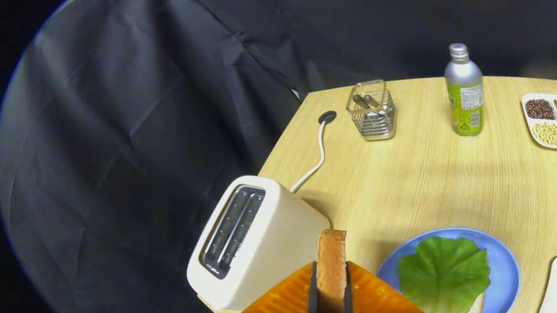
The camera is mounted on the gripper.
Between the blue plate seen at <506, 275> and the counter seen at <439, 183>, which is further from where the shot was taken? counter
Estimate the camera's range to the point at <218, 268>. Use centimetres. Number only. 25.0
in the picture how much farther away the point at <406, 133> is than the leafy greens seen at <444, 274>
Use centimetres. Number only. 22.0
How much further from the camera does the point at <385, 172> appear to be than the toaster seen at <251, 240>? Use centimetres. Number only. 15.3
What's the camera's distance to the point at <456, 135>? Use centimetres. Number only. 34.1
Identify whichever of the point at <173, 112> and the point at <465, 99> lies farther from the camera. point at <173, 112>
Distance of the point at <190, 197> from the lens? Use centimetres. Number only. 88.0
